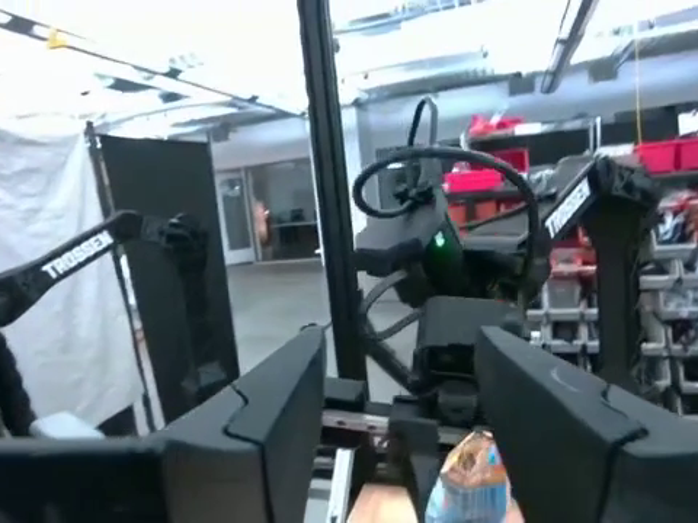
Where along the depth axis is pixel (48, 143), counting from the camera (centimetres)?
It's 216 cm away.
Distance from camera to pixel (259, 144): does it exceed 300 cm? Answer yes or no.
Yes
how much deeper in the frame is pixel (263, 154) than pixel (101, 146)
Answer in centimetres.
About 298 cm further away.
what is the distance from camera to pixel (45, 388) minus the distance to pixel (342, 249)
Answer in centimetres.
Something like 143 cm.
Estimate the camera's range to pixel (146, 172). Answer in centimetres.
Close to 267 cm.
